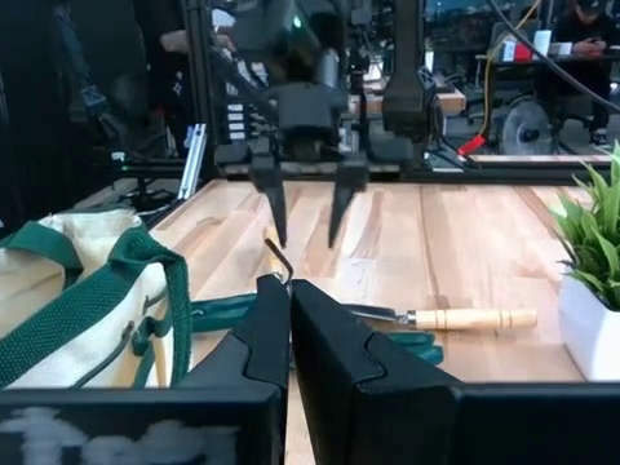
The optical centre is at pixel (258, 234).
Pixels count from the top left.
How far is the wooden handle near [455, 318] from the fingertips along the camera's axes (x right, y down, z forward)? Express x, y, z in m as the signed offset from the fingertips to it.
(0.158, 0.056, 0.243)
